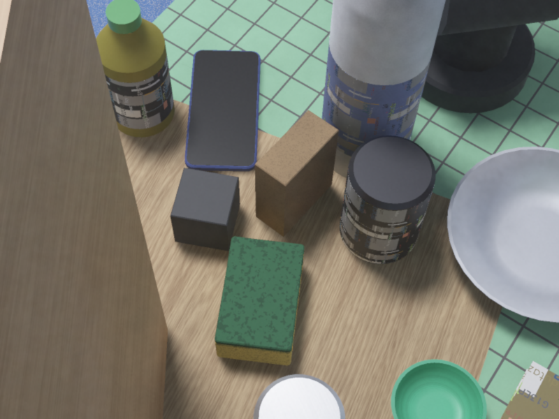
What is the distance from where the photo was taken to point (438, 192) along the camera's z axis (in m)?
0.883

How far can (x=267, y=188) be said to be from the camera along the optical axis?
801 millimetres

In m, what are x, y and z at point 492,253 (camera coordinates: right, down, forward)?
(0.198, 0.041, 0.846)

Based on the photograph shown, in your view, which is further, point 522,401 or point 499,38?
point 499,38

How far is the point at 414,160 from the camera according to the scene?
76.9 cm

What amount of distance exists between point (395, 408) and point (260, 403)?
153 millimetres

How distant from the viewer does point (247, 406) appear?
775mm

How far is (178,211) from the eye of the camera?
80.8 centimetres

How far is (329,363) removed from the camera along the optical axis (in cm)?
79.5

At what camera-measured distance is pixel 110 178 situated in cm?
50.7

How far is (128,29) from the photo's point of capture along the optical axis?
0.793 m

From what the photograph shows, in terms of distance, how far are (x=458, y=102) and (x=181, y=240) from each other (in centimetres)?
31.0

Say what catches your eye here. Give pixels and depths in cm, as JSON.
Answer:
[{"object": "sponge", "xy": [260, 301], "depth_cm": 78.0}, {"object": "can", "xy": [386, 198], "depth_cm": 75.0}, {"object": "box", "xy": [295, 172], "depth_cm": 77.9}, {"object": "phone", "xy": [223, 111], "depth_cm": 91.5}]

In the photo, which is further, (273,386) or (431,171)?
(431,171)

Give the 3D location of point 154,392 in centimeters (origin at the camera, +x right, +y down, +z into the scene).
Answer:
(-9.8, 14.4, 71.3)

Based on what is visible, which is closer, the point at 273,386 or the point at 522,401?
the point at 273,386

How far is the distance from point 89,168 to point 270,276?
1.194 feet

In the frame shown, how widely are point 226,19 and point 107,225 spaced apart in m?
0.535
